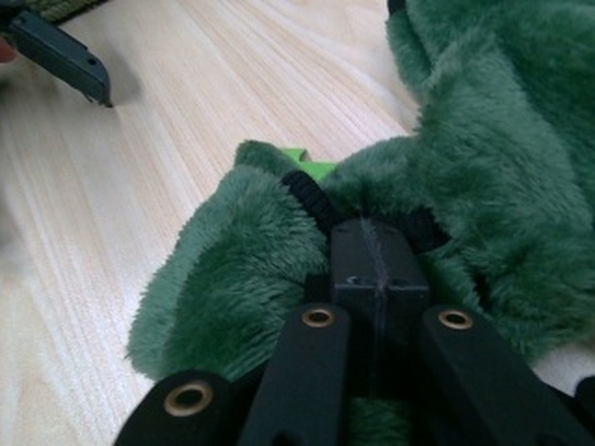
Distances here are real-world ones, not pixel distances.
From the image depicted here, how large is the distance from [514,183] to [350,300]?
0.169ft

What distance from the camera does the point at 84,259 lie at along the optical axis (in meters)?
0.16

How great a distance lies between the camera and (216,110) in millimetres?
177

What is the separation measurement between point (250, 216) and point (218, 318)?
24mm

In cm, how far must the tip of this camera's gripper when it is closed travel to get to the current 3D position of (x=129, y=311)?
8.1

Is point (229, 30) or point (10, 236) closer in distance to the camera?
point (10, 236)

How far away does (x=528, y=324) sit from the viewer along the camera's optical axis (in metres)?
0.07

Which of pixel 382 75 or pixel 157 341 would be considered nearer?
pixel 157 341

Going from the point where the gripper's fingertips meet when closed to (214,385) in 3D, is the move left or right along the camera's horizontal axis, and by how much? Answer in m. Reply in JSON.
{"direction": "left", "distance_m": 0.028}

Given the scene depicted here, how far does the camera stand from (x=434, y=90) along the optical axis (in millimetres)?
91

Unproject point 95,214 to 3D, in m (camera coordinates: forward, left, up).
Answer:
(0.165, 0.080, 0.003)

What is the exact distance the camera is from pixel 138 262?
0.15 m

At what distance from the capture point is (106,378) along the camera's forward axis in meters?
0.13

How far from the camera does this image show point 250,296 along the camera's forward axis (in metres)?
0.09

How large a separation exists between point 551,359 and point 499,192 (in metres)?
0.04

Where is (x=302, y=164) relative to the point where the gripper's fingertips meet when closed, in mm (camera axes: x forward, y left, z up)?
(36, 14, 28)

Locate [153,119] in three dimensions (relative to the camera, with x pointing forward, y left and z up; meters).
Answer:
(0.184, 0.064, 0.046)

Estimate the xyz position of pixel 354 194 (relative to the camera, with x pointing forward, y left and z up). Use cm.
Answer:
(10.5, -1.5, 0.7)

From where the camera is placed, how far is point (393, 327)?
0.07 metres

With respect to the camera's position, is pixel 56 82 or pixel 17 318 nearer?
pixel 17 318

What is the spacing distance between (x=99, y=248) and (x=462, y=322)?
135mm

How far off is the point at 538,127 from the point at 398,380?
0.229 ft

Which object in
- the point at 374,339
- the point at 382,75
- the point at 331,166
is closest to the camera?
the point at 374,339

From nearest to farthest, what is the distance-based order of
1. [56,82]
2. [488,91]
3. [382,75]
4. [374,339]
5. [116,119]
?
1. [374,339]
2. [488,91]
3. [382,75]
4. [116,119]
5. [56,82]

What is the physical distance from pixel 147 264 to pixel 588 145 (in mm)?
139

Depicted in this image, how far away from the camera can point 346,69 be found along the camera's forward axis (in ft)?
0.56

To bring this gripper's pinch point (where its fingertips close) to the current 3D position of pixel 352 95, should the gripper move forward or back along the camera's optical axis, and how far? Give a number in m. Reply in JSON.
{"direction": "forward", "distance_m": 0.051}
